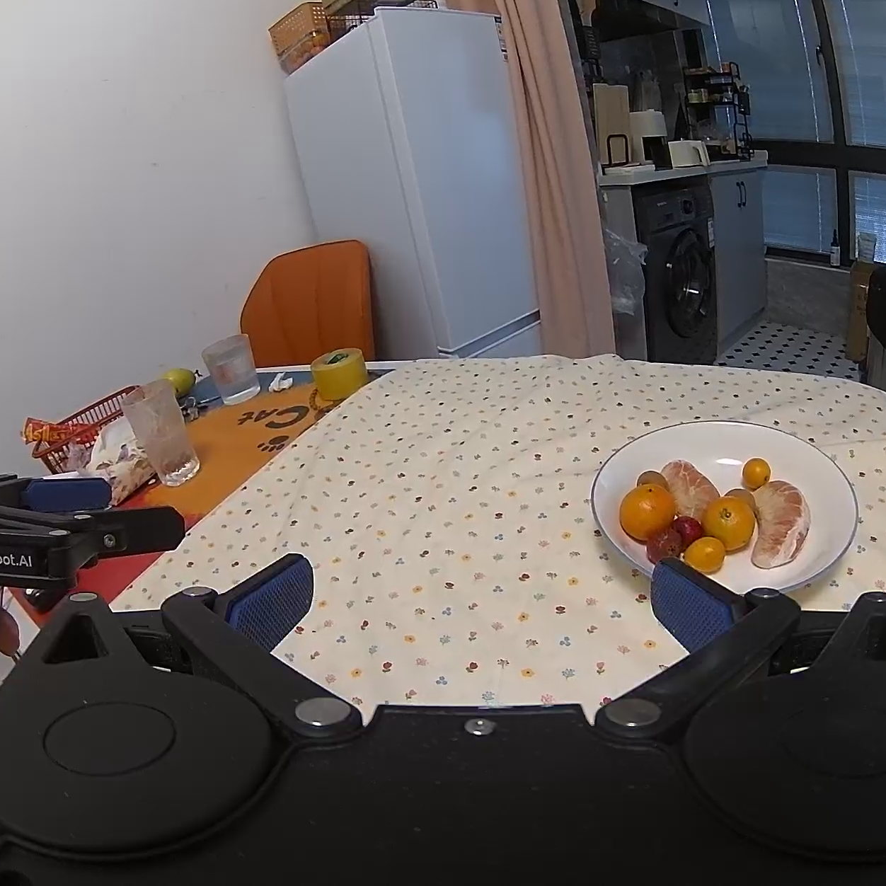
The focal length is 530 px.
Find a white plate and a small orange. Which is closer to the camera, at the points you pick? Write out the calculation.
White plate: at (717, 449), depth ≈ 43.0 cm
Small orange: at (647, 510), depth ≈ 36.4 cm
Comparison: 36.4 < 43.0
Closer to the camera: small orange
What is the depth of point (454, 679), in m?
0.309
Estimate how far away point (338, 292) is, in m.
1.280
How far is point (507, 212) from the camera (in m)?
1.273
